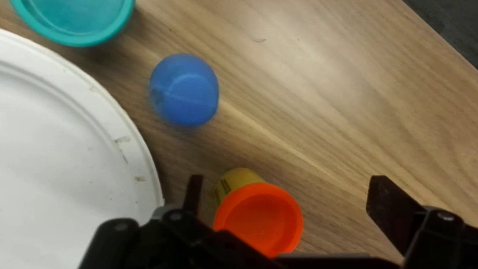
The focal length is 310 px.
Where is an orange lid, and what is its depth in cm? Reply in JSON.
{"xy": [259, 213], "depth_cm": 17.2}
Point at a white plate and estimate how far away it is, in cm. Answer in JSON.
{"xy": [58, 170], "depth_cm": 19.6}
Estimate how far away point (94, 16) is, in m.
0.134
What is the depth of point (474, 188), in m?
0.266
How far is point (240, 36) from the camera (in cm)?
19.9
